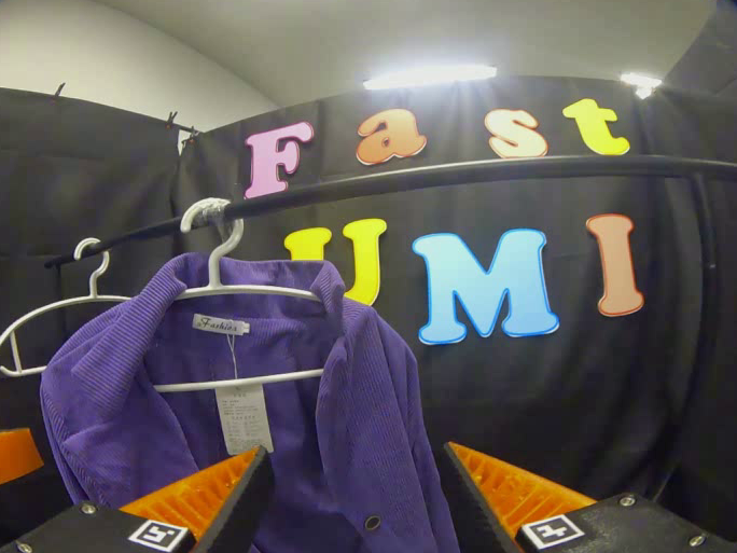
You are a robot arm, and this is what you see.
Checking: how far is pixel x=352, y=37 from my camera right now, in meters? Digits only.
2.05
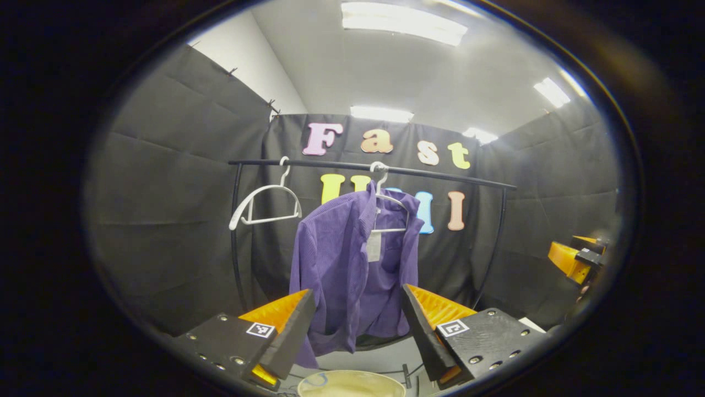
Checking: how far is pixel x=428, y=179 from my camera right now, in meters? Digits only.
1.06
